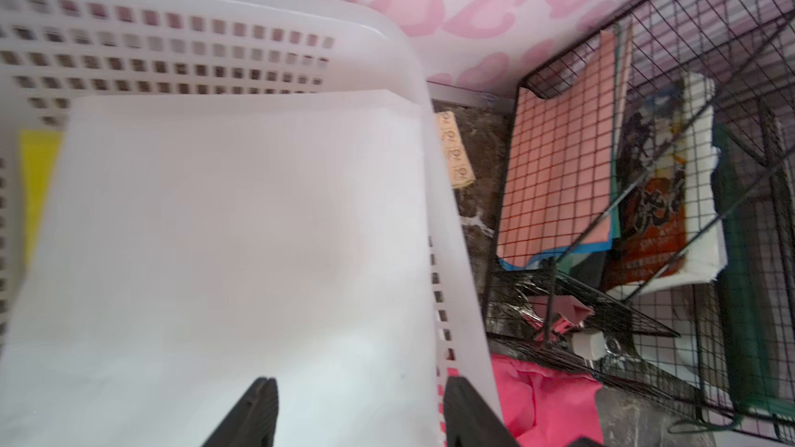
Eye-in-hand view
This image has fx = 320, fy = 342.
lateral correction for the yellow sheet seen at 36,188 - 18.4 cm left
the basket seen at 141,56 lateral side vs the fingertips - Left
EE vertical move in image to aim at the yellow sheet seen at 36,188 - Up
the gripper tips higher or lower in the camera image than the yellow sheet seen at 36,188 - Lower
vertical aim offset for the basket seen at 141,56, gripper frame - 8.2 cm up
